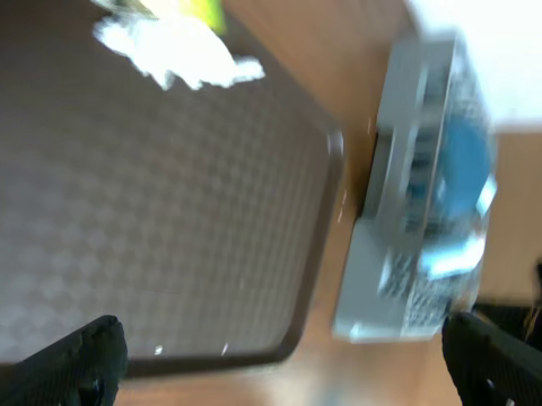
Relative to the gripper, is the white tissue at (172, 46) on the left?
(1) Yes
(2) No
Answer: 1
In the end effector frame, what up/down move lines me up with the white tissue at (172, 46)?
(1) 58 millimetres down
(2) 58 millimetres up
Answer: 2
Would the gripper still be short of the white tissue at (172, 46) after advancing 400 millimetres in the direction it points?
(1) Yes
(2) No
Answer: 2
